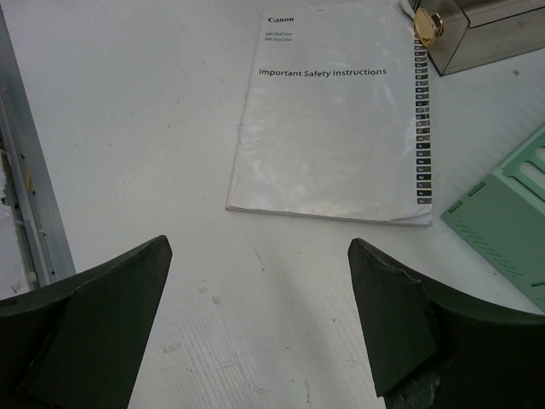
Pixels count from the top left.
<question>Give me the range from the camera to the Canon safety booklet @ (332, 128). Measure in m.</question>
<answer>0.328</answer>
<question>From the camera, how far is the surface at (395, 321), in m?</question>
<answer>0.096</answer>
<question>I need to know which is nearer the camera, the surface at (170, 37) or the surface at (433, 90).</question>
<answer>surface at (433, 90)</answer>
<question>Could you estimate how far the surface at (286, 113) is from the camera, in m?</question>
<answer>0.342</answer>
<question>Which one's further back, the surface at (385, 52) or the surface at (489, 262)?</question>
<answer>surface at (385, 52)</answer>
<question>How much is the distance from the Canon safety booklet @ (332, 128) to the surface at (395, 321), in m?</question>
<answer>0.258</answer>
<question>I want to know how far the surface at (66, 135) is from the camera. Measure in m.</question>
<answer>0.361</answer>
